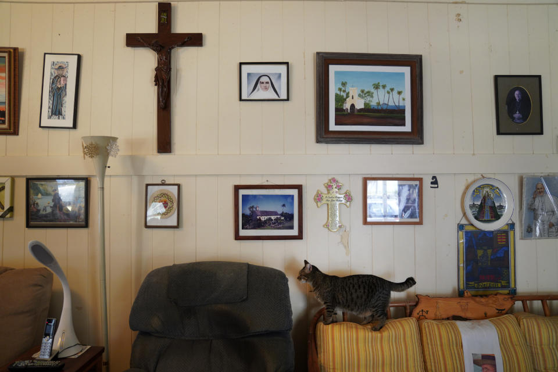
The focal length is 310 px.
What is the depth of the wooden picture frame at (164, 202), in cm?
199.9
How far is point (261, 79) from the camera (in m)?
2.037
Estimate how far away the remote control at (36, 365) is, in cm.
143.8
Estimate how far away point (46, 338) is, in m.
1.517
